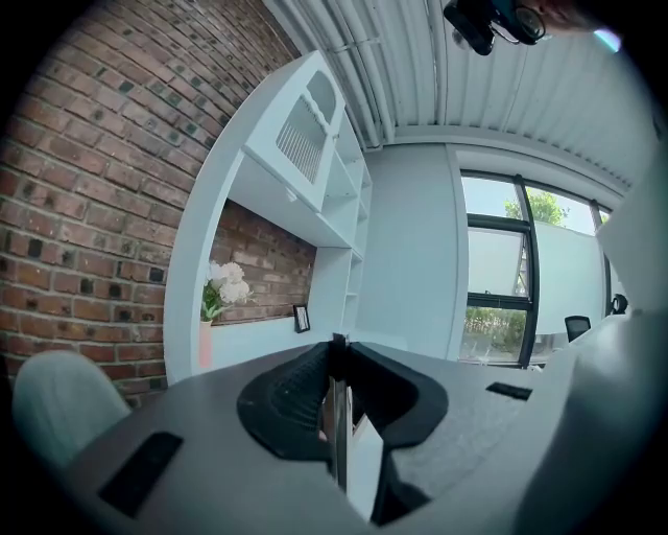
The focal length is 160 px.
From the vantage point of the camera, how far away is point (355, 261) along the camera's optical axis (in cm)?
112.9

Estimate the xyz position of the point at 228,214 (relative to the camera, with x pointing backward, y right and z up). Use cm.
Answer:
(-50.6, -39.8, 19.4)

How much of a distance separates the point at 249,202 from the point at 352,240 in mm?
557

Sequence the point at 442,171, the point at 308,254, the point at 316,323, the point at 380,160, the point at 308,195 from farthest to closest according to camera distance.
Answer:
the point at 380,160 → the point at 442,171 → the point at 308,254 → the point at 316,323 → the point at 308,195

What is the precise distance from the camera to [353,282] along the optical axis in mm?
1109

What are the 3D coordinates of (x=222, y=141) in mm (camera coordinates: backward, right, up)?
(-308, -306, 342)

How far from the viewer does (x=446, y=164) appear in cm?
127.6

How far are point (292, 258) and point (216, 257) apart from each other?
434 mm

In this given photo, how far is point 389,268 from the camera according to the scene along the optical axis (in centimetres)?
127.9

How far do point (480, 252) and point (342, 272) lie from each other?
5.317 ft

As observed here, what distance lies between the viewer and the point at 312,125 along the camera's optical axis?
401mm

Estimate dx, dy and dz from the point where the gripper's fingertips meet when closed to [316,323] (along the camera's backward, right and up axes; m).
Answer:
(-0.766, -0.113, -0.274)

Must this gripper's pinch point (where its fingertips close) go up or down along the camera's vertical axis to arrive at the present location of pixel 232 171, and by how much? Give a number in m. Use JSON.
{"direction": "up", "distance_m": 0.227}

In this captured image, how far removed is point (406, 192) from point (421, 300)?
1.001 meters

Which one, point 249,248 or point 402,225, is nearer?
point 249,248

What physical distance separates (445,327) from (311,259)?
1163 millimetres

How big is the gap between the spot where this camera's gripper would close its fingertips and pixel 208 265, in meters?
0.382

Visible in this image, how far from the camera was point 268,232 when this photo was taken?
2.300 feet

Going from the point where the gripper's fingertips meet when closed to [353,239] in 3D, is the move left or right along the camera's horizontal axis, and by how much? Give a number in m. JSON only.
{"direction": "right", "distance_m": 0.095}

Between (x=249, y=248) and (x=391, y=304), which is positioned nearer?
(x=249, y=248)

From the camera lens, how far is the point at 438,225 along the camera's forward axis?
1.213 m

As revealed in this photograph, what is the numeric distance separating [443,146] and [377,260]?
1.561 meters

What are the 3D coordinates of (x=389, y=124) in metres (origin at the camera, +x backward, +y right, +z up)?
(-1.112, 0.503, 1.303)

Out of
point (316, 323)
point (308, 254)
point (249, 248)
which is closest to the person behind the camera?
point (249, 248)

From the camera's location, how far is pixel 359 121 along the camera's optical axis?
1.245 m

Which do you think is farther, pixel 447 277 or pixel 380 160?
pixel 380 160

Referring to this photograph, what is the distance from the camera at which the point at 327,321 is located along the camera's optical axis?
2.799 ft
